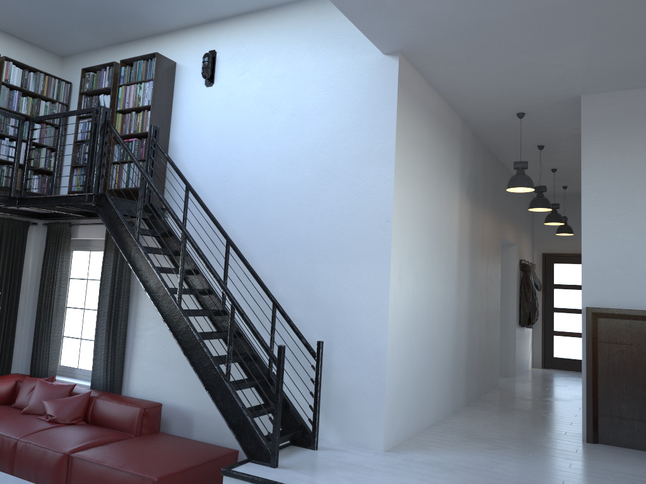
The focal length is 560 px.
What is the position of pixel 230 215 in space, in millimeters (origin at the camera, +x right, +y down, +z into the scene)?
(-903, -43, 5461)

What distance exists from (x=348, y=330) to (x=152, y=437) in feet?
6.69

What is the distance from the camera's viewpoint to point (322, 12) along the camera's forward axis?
525cm

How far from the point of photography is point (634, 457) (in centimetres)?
465

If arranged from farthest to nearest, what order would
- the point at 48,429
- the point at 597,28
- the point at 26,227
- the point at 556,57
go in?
the point at 26,227
the point at 48,429
the point at 556,57
the point at 597,28

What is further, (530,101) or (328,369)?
(530,101)

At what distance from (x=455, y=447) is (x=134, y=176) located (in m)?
4.02

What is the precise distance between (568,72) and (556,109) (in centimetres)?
104

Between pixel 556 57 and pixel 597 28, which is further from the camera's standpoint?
pixel 556 57

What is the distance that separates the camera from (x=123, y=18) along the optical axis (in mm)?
5978

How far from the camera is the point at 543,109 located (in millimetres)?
6055

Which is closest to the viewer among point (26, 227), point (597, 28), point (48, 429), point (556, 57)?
point (597, 28)

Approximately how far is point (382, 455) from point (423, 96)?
10.6 feet

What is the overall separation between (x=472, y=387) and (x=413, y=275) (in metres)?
2.54

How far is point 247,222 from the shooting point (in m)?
5.35

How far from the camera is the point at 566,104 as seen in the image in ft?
19.2

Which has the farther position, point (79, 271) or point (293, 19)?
point (79, 271)

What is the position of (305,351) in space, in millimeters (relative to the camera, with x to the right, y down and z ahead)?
(-151, 1150, 4851)

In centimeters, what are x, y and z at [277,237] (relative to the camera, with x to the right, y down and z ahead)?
(-42, 16, 516)

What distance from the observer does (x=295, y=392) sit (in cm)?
484

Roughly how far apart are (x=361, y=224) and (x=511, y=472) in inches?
86.5

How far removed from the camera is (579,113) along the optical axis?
6094 millimetres

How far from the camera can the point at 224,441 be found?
16.9 ft
